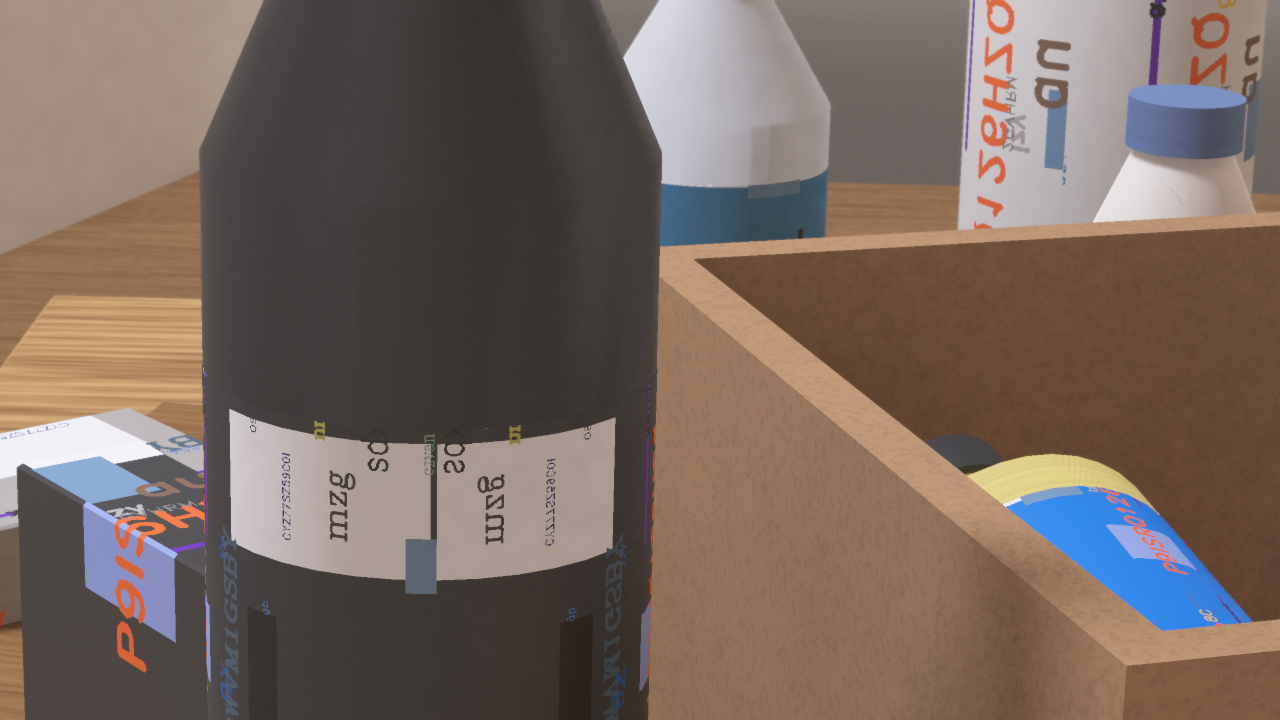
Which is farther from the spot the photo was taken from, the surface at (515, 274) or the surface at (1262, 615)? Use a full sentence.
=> Between the surface at (515, 274) and the surface at (1262, 615), the greater distance from the camera belongs to the surface at (1262, 615).
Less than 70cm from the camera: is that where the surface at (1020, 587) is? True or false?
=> true
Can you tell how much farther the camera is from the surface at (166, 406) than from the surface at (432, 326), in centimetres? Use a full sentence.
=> Along the viewing axis, the surface at (166, 406) lies beyond the surface at (432, 326) by 50.8cm.
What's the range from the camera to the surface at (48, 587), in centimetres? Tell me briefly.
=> The surface at (48, 587) is at a depth of 64.6cm.
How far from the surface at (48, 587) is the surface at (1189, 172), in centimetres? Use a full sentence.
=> Taking depth into account, the surface at (1189, 172) and the surface at (48, 587) are 32.0cm apart.
